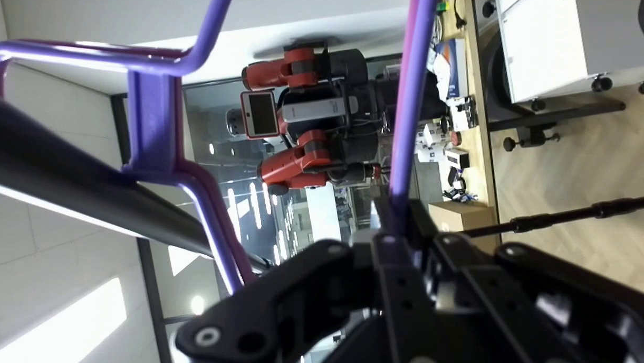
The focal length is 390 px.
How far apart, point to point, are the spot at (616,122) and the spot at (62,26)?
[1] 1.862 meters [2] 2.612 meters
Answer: [2] 2.612 meters
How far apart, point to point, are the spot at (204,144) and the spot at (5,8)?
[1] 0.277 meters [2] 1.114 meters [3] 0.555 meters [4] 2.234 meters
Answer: [4] 2.234 meters
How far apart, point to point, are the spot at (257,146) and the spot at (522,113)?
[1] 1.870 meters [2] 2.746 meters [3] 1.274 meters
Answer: [2] 2.746 meters
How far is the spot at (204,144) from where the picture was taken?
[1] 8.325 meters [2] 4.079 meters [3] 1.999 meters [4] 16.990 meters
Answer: [2] 4.079 meters
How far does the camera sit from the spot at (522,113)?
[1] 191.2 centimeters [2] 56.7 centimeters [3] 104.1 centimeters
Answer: [1] 191.2 centimeters
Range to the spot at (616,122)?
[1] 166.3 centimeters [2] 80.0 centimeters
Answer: [1] 166.3 centimeters
